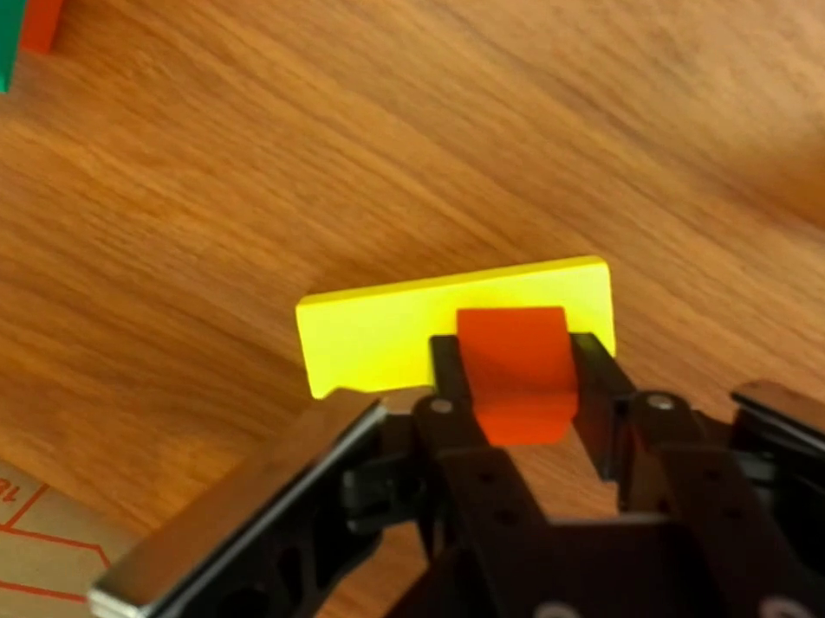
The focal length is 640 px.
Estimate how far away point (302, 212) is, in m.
0.196
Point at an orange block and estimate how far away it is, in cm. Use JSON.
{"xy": [518, 375], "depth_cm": 15.7}
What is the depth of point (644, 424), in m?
0.121
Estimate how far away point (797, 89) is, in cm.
18.1
